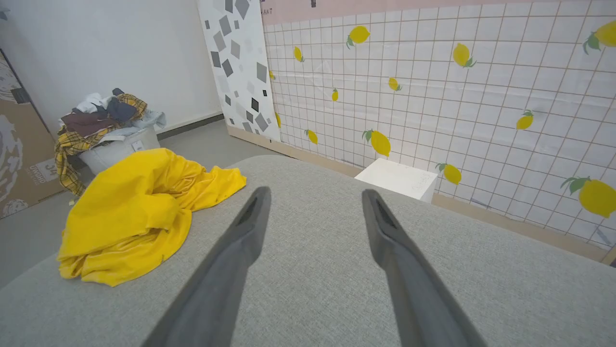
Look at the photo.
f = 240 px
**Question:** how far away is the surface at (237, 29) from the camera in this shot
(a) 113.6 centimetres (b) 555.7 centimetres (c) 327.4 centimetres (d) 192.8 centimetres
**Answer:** (a) 113.6 centimetres

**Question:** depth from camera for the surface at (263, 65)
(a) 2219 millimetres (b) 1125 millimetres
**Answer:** (b) 1125 millimetres

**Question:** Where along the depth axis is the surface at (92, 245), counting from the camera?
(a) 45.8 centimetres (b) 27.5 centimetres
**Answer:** (b) 27.5 centimetres

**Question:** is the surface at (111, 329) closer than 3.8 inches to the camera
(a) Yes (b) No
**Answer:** (b) No

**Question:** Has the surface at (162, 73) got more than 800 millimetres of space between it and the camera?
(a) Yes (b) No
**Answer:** (a) Yes

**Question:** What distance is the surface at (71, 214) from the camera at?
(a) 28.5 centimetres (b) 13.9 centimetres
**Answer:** (a) 28.5 centimetres

